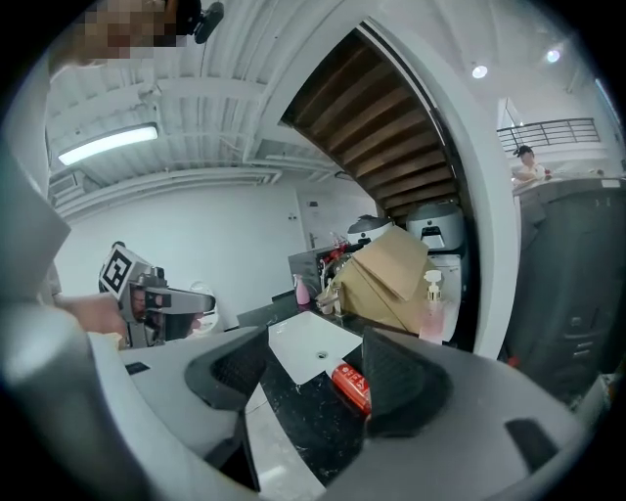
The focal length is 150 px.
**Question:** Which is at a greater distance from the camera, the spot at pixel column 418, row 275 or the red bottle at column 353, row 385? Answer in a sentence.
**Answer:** My answer is the spot at pixel column 418, row 275.

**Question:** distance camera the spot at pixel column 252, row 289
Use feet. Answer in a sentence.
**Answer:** The depth is 8.0 feet.

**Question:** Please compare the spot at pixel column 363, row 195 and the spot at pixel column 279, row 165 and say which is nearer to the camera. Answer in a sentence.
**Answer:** That would be the spot at pixel column 279, row 165.

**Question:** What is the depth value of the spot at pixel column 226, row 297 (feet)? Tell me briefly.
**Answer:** Somewhere near 7.1 feet.

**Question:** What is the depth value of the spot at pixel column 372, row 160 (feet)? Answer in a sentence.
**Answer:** Its depth is about 5.8 feet.

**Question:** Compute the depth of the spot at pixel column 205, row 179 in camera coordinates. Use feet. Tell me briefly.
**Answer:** Close to 6.1 feet.

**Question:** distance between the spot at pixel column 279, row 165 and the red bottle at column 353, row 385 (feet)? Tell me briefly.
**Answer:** Best guess: 9.6 feet.

